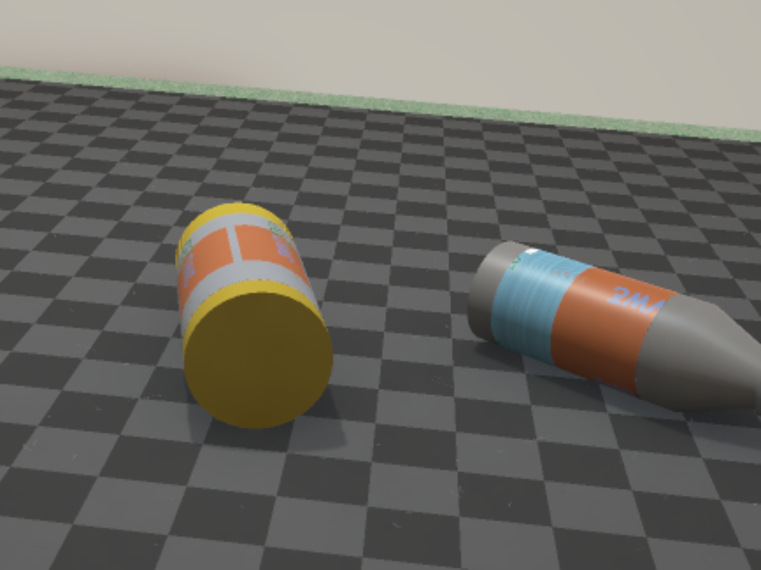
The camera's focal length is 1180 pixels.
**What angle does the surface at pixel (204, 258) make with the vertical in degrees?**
49

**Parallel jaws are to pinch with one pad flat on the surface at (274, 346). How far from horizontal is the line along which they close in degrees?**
0

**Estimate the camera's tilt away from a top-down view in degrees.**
70

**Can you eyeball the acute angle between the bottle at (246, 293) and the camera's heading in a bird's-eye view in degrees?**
13

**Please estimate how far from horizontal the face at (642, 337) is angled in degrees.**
64

